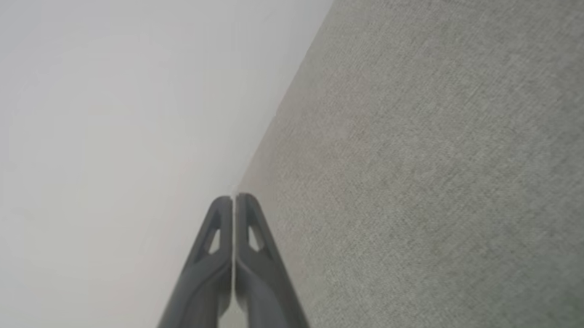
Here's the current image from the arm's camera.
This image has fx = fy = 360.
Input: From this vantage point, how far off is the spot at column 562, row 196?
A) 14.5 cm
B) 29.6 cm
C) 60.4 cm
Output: A) 14.5 cm
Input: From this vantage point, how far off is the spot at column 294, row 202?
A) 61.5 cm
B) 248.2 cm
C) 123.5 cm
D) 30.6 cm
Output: D) 30.6 cm
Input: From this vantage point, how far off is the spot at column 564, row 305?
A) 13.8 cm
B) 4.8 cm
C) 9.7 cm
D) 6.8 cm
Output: A) 13.8 cm
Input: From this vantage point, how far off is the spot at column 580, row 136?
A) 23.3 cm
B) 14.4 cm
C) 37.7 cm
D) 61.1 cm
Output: B) 14.4 cm
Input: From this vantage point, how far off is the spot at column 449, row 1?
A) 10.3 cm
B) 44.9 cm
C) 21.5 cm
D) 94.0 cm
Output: C) 21.5 cm
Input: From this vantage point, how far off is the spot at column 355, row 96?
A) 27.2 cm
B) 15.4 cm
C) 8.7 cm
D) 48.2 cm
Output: A) 27.2 cm
